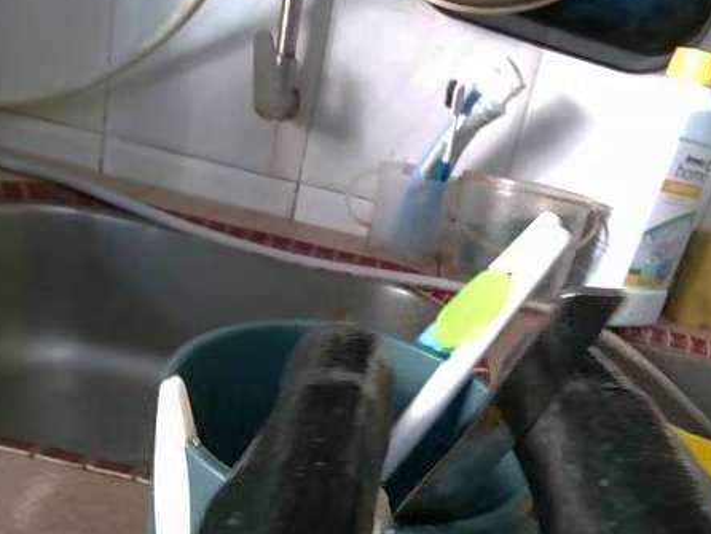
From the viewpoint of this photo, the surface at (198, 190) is 642 millimetres away.
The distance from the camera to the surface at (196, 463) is 123 millimetres.
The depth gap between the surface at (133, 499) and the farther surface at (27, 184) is 328 millimetres.
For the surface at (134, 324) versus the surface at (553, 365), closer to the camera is the surface at (553, 365).
